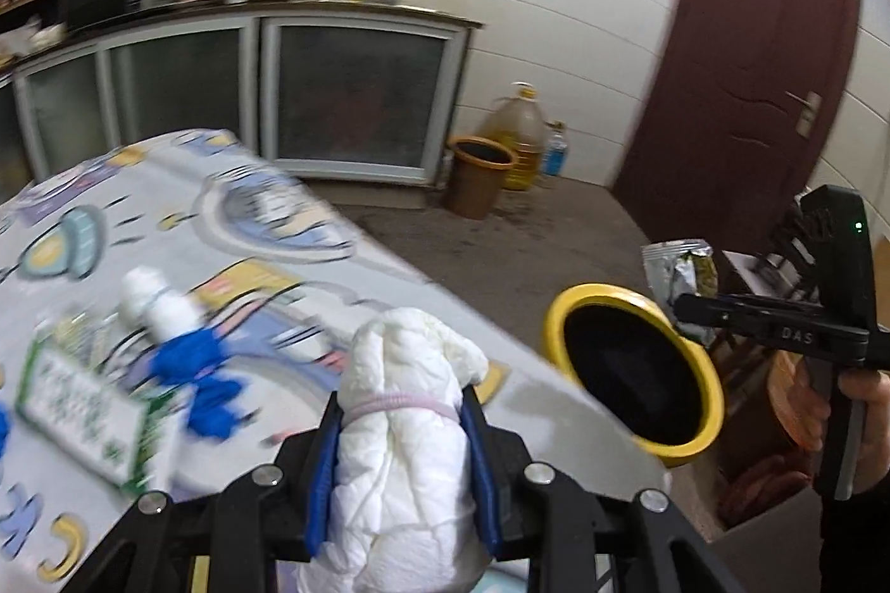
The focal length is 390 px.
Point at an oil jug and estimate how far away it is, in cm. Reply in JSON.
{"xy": [519, 132], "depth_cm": 159.0}
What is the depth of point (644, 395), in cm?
41.3
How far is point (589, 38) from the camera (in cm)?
140.3
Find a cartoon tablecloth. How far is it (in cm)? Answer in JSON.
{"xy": [85, 268], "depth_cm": 31.1}
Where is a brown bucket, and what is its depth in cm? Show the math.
Location: (475, 173)
Endpoints: (450, 168), (502, 188)
Size in pixels = sqrt((502 - 450)^2 + (188 - 168)^2) = 56 px
Real size ≈ 21.0 cm
Depth = focal length * real size / size in pixels = 390 * 21.0 / 56 = 146.2 cm
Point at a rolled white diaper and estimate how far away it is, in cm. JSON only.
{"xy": [402, 483], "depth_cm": 8.1}
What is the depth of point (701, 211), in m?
1.328
